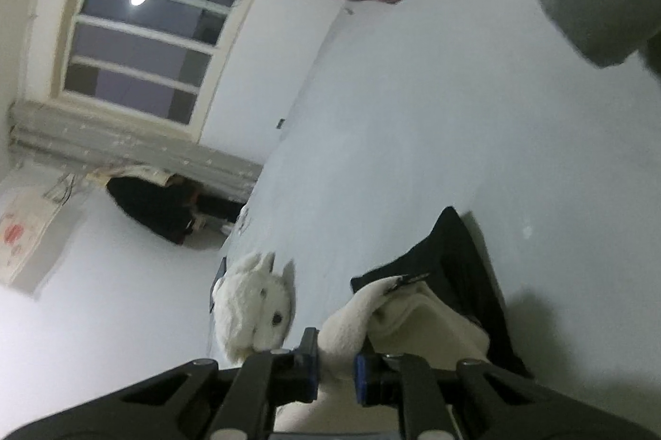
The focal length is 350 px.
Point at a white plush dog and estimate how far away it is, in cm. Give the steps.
Position in the image: (252, 299)
Endpoints: (214, 321), (289, 291)
Size in the image = sqrt((289 - 214)^2 + (321 - 291)^2) = 81 px
Actual size ≈ 13.7 cm
Distance = focal length * actual size / size in the image = 350 * 13.7 / 81 = 59.2 cm
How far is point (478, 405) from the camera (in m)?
0.07
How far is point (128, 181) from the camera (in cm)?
230.8
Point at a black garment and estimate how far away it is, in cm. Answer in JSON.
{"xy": [447, 254], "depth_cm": 24.3}
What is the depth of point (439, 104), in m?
0.34
